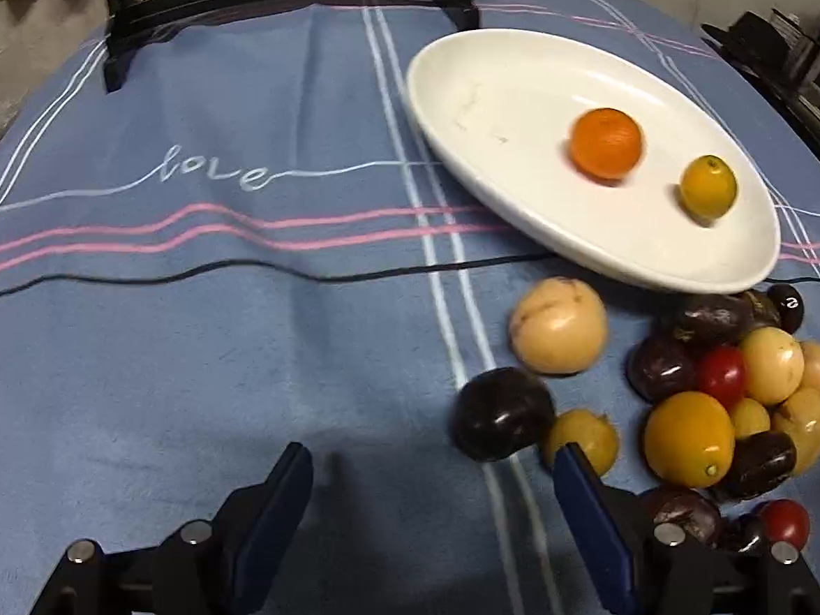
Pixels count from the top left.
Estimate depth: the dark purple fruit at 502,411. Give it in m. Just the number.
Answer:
0.141
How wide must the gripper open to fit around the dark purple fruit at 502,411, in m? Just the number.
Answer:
0.038
